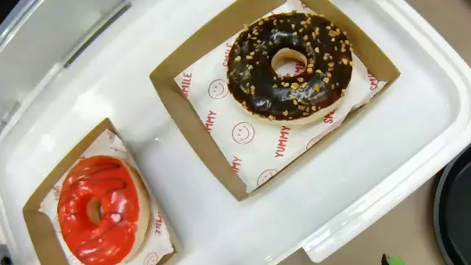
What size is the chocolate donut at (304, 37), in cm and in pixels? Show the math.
Real size ≈ 8.8 cm
Edge pixels: (227, 67), (351, 67)
Apparent size = 351 - 227 = 124 px
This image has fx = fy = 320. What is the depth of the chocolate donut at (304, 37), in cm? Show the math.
Depth = focal length · real size / apparent size = 320 · 8.8 / 124 = 22.7 cm
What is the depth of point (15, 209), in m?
0.296
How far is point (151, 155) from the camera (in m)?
0.268
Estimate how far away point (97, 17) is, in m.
0.274
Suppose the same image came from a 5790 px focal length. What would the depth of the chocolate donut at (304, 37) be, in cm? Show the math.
Depth = focal length · real size / apparent size = 5790 · 8.8 / 124 = 410.9 cm
